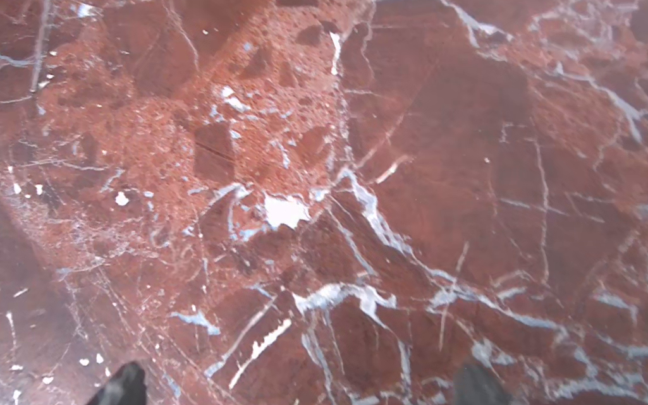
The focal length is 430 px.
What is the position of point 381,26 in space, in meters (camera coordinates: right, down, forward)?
(0.033, -0.096, 0.239)

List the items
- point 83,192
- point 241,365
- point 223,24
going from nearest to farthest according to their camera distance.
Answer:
point 241,365, point 83,192, point 223,24

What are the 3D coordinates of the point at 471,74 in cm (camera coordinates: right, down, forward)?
(7.9, -6.6, 23.0)

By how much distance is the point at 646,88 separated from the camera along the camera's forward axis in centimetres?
22.9

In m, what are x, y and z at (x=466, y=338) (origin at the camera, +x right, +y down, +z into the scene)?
(0.057, 0.050, 0.186)

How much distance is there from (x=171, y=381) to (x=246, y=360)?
0.030 m

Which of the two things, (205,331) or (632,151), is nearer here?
(205,331)

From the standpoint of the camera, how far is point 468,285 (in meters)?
0.193

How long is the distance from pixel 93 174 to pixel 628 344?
24.4 centimetres

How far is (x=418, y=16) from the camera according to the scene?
0.242m

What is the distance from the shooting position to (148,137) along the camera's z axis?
21.2 cm

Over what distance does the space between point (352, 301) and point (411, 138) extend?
0.080 metres

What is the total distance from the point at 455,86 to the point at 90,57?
8.02 inches

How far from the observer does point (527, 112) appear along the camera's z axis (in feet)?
0.729

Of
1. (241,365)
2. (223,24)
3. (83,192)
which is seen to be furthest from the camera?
(223,24)

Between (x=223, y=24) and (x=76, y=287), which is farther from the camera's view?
(x=223, y=24)

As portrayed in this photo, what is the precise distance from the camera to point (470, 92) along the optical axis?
22.5cm

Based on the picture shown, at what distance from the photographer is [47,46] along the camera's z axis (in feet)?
0.754

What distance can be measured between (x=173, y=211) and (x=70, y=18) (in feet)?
0.461

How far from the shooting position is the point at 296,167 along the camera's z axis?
0.209m

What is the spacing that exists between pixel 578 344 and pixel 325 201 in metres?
0.114

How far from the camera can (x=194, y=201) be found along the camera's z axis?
0.201 meters
